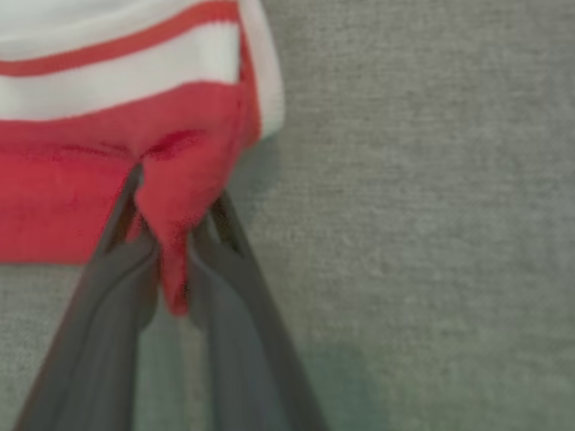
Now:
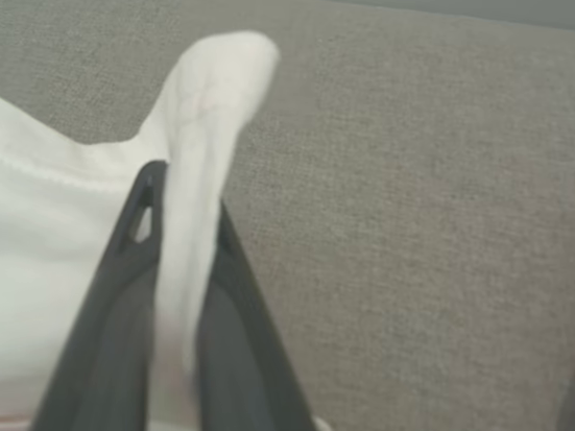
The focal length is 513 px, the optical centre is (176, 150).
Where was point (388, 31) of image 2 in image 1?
out of view
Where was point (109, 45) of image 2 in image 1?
out of view
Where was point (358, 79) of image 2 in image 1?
out of view
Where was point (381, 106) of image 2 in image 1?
out of view
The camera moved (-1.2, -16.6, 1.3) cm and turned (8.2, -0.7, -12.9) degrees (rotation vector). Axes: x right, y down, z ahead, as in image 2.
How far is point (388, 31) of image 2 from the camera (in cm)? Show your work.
Match in image 1: out of view, so can't triangulate
Depth by eye ≈ 28.6 cm
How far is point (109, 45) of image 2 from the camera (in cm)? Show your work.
Match in image 1: out of view, so can't triangulate
Depth by eye ≈ 28.9 cm
